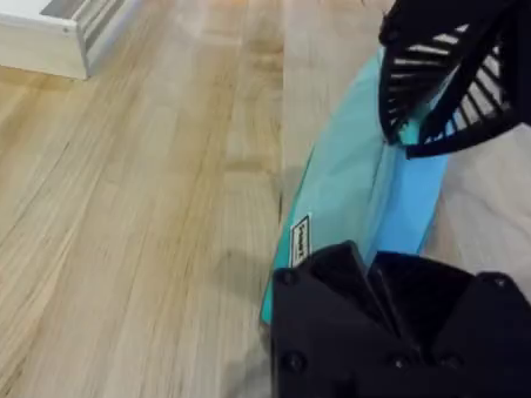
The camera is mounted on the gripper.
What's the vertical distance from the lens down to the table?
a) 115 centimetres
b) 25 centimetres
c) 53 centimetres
b
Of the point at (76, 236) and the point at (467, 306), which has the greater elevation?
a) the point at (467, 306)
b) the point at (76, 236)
a
